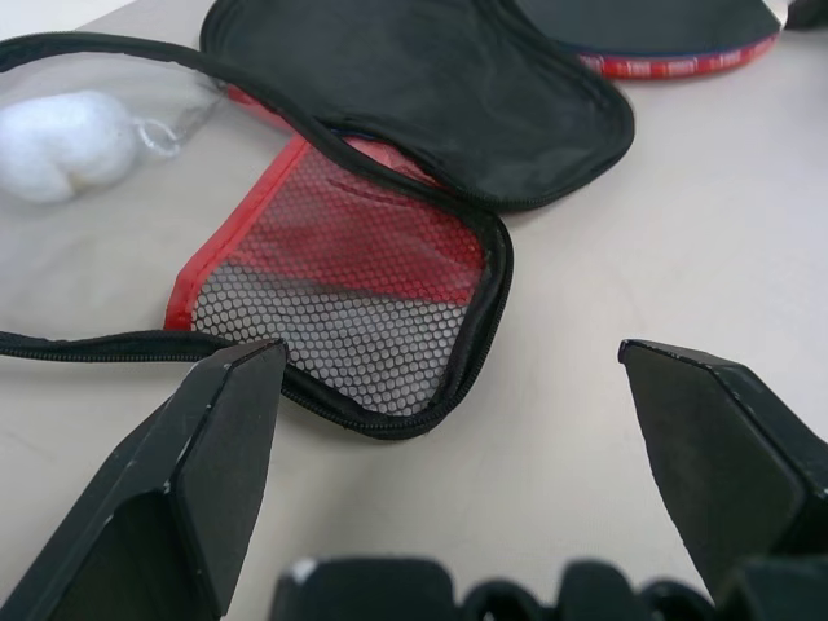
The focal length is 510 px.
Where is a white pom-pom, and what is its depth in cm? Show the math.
Position in the image: (67, 145)
Endpoints: (59, 96), (74, 196)
Span in the image = √((74 − 59)² + (196 − 96)²) = 101 px
Physical span ≈ 3.9 cm
Distance from the camera = focal length × physical span ÷ span in the image = 510 × 3.9 ÷ 101 = 19.7 cm
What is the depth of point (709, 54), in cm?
26.6
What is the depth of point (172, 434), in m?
0.064
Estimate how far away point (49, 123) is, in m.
0.196
